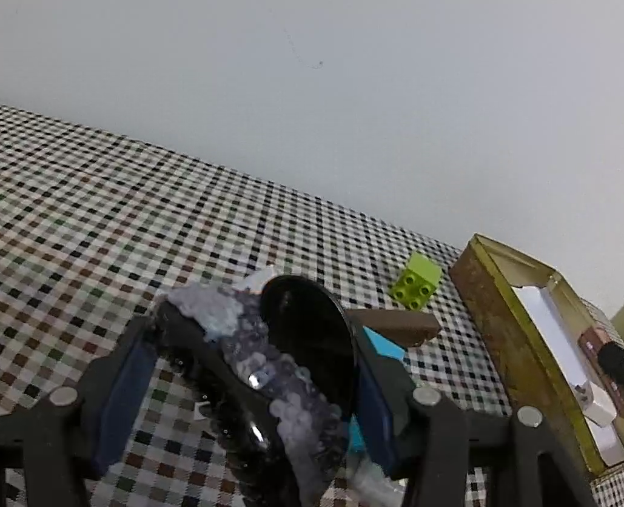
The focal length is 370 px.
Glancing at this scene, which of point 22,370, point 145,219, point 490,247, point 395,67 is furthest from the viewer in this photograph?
point 490,247

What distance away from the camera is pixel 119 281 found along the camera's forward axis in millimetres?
206

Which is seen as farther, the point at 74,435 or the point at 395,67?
the point at 395,67

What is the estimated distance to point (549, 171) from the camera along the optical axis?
41.5cm

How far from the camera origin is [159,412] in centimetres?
15.7

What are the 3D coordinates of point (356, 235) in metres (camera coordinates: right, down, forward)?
(0.046, -0.018, 0.381)

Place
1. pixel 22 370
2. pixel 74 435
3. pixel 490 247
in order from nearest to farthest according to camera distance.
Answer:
1. pixel 74 435
2. pixel 22 370
3. pixel 490 247

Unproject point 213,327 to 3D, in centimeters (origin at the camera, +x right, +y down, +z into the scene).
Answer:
(-2.6, 2.0, 9.8)

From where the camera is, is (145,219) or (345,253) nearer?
(145,219)

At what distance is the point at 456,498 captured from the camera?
2.13 inches

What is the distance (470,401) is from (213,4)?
1.314 ft

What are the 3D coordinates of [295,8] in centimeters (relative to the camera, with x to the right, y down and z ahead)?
(-0.7, -22.4, 29.2)

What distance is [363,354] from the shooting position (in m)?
0.100

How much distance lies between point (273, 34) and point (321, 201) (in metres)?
0.184

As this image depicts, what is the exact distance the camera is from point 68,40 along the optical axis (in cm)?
27.4

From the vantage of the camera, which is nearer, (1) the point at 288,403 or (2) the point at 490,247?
(1) the point at 288,403

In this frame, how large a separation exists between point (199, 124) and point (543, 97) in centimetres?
39.7

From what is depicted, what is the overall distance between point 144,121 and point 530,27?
437 mm

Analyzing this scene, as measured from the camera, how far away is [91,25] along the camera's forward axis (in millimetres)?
271

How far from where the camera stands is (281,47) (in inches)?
12.37

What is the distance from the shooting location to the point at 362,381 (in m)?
0.097

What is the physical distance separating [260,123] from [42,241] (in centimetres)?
23.8

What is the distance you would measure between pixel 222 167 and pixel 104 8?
0.695 ft
